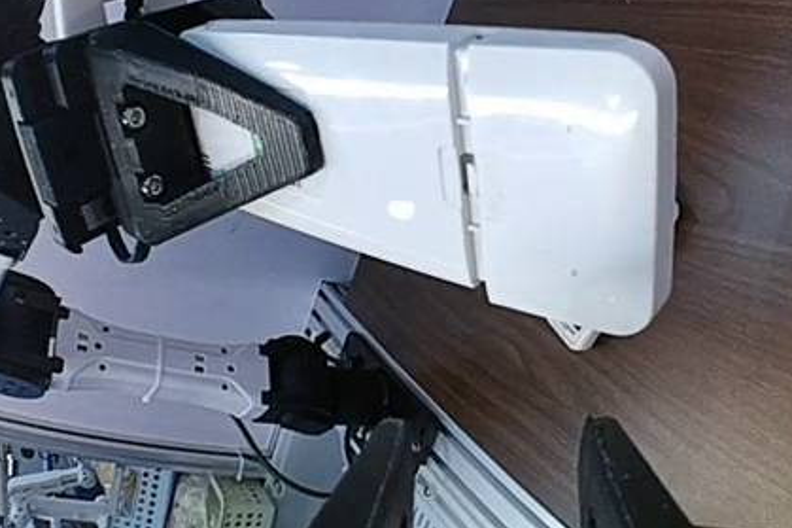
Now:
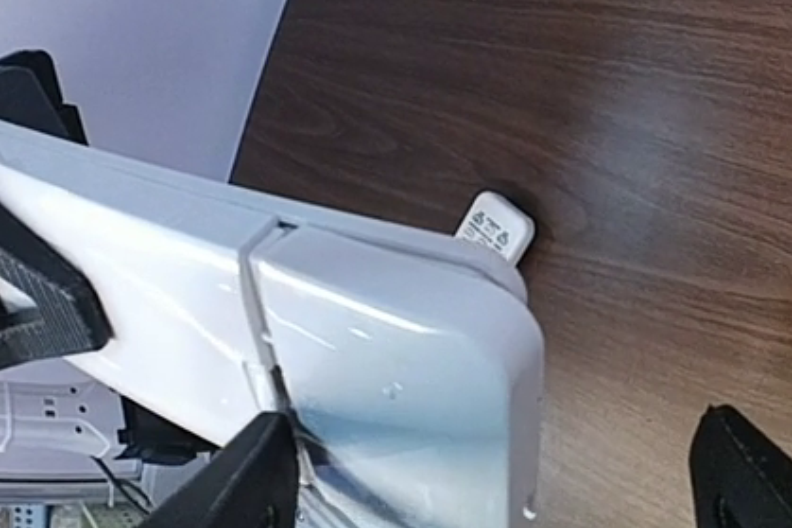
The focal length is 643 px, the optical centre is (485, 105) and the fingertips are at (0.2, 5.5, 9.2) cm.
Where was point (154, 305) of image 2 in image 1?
[365, 124]
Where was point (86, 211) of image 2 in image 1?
[316, 44]
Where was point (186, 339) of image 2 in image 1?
[389, 148]
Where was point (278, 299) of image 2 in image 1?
[476, 79]
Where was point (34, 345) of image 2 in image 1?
[248, 183]
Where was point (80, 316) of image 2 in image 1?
[300, 140]
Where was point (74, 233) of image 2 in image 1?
[301, 74]
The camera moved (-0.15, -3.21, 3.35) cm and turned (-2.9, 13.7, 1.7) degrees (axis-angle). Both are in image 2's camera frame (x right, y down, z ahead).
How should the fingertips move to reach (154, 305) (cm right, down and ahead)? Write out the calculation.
In image 1: (365, 124)
Lens distortion: too large to triangulate
Depth by eye ≈ 9.1 cm
Right of the camera ≈ -5.4 cm
Down from the camera ≈ 3.2 cm
Offset = (right, down, depth) - fingertips = (-5.4, 3.2, 9.1) - (0.2, 5.5, 9.2) = (-5.6, -2.3, -0.1) cm
If I closed now, would that point be between the fingertips? no
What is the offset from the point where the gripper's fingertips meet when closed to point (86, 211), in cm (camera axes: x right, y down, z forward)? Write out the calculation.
In image 1: (316, 44)
Lens distortion: too large to triangulate
Depth by eye ≈ 9.1 cm
Right of the camera ≈ -6.6 cm
Down from the camera ≈ 1.7 cm
Offset = (right, down, depth) - fingertips = (-6.6, 1.7, 9.1) - (0.2, 5.5, 9.2) = (-6.8, -3.8, -0.1) cm
If I closed now, would that point be between the fingertips? no
